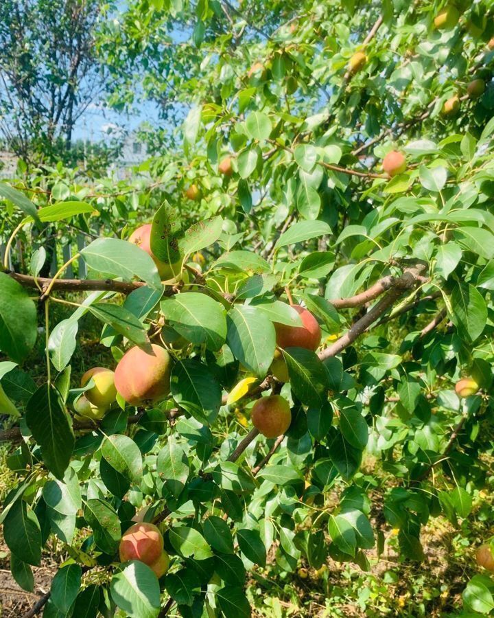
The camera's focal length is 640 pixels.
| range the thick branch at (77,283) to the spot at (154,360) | 12.4 cm. |
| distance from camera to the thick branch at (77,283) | 55.9 cm. |
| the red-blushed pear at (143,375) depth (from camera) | 64.0 cm. |
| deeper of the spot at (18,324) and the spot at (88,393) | The spot at (88,393). |
